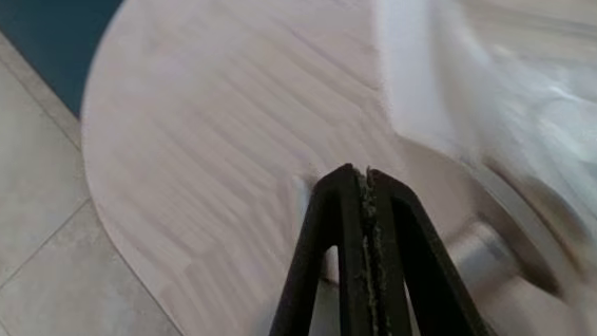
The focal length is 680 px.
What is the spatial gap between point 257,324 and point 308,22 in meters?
0.195

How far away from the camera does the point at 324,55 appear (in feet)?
1.426

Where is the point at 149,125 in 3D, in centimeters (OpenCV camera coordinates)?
(-9.9, -2.8, 45.5)

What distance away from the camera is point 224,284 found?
401 millimetres

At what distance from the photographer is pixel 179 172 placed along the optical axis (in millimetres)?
436

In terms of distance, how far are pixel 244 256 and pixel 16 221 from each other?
1.087 meters

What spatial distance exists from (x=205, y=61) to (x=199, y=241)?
123 millimetres

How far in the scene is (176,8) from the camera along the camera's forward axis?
1.570 feet

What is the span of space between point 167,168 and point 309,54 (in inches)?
4.60

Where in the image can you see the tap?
(485,257)

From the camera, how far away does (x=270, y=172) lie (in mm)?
419

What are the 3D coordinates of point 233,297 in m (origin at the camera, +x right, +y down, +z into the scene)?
(-0.038, 0.076, 0.395)

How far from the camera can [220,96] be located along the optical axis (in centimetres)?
44.7

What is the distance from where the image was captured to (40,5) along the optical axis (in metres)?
0.948

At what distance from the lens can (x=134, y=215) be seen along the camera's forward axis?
1.423 ft
